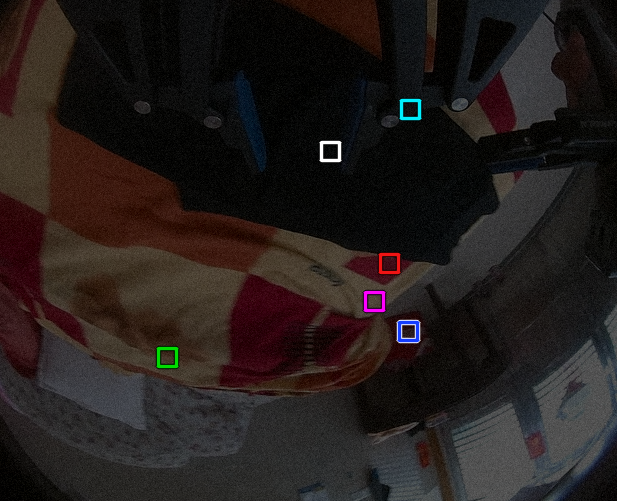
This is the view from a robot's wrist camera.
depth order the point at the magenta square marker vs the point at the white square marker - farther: The point at the magenta square marker.
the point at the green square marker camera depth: 11.9 in.
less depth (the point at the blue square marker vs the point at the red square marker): The point at the red square marker.
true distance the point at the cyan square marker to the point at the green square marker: 16.3 in.
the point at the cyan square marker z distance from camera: 2.5 in.
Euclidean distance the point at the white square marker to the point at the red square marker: 7.1 in.
